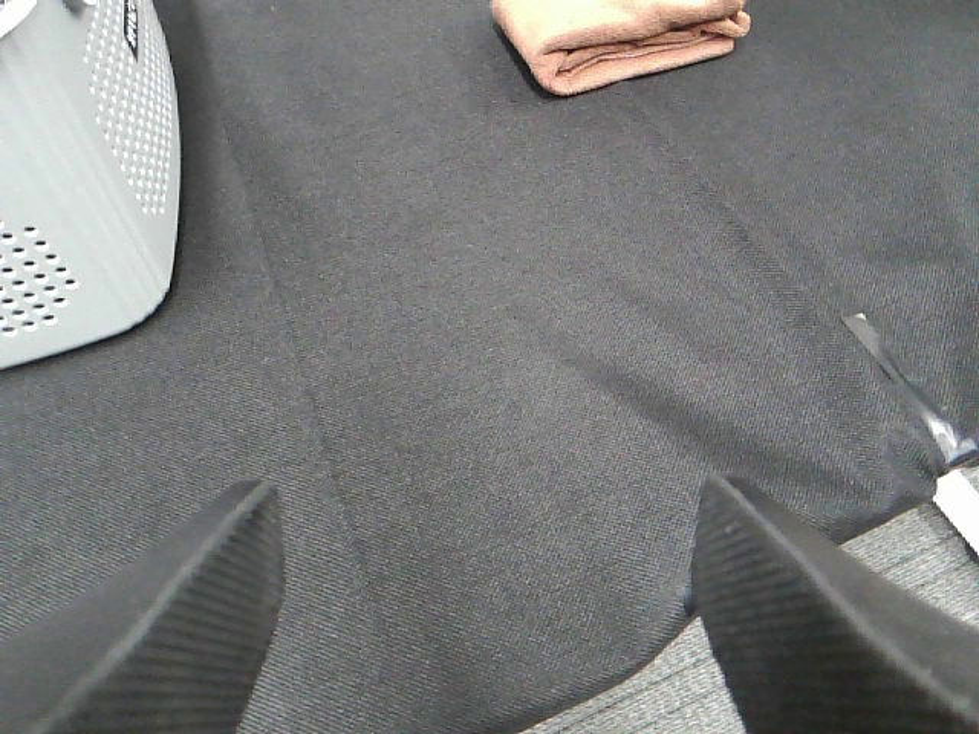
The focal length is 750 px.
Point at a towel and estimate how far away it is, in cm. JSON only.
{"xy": [620, 37], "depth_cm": 51.9}
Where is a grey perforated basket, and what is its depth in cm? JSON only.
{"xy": [77, 185], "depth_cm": 34.9}
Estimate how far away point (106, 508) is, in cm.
37.0
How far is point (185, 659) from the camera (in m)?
0.09
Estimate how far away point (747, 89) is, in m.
0.55
